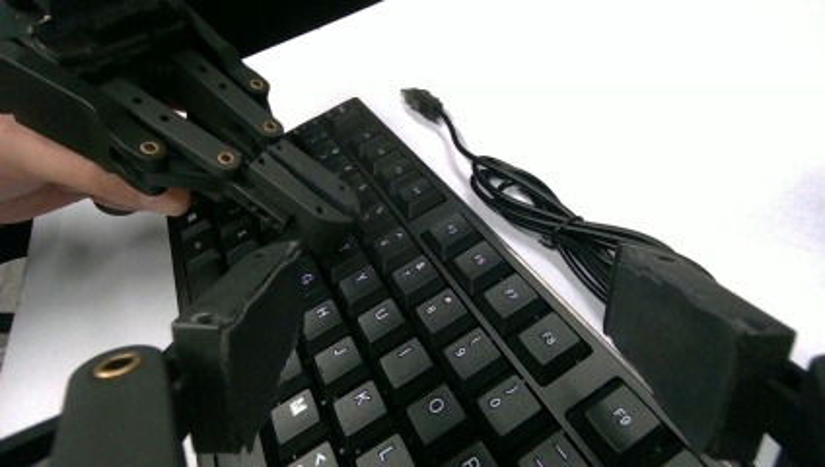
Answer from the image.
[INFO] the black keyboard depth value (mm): 144
